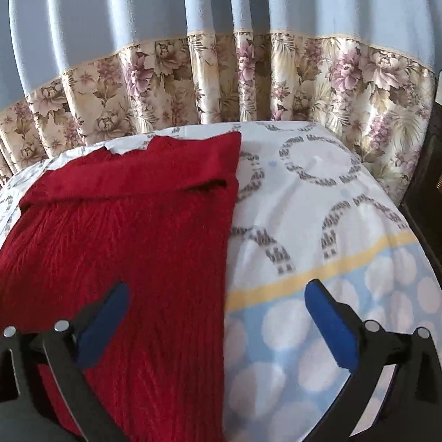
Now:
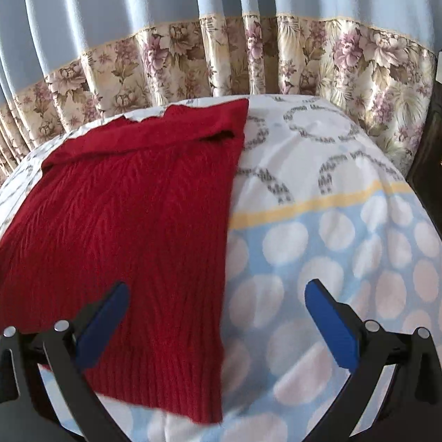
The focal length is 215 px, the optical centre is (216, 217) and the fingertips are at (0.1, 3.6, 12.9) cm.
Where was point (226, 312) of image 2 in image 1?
[227, 400]
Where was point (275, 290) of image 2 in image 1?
[276, 379]
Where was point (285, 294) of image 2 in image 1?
[286, 383]
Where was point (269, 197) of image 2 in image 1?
[268, 266]
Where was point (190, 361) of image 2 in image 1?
out of view
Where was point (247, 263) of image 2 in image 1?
[246, 349]
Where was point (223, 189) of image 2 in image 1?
[216, 254]
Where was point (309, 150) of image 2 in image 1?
[309, 198]
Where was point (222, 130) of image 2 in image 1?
[212, 179]
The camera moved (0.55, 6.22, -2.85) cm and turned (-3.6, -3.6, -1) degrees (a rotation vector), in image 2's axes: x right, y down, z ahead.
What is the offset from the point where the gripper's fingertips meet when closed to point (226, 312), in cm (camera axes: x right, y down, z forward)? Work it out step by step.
Match in image 1: (227, 400)
Lens distortion: too large to triangulate
Estimated depth ≈ 16.2 cm
Right of the camera ≈ 0.8 cm
Down from the camera ≈ 7.7 cm
Offset = (right, down, depth) - fingertips = (0.8, 7.7, 16.2) - (0.1, 3.6, 12.9) = (0.7, 4.1, 3.3) cm
Would closing now pinch that exact spot? no
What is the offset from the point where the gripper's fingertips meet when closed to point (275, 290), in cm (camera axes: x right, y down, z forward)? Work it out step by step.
Match in image 1: (276, 379)
Lens distortion: too large to triangulate
Estimated depth ≈ 16.8 cm
Right of the camera ≈ 4.9 cm
Down from the camera ≈ 6.1 cm
Offset = (right, down, depth) - fingertips = (4.9, 6.1, 16.8) - (0.1, 3.6, 12.9) = (4.8, 2.5, 3.9) cm
Would closing now pinch that exact spot? no
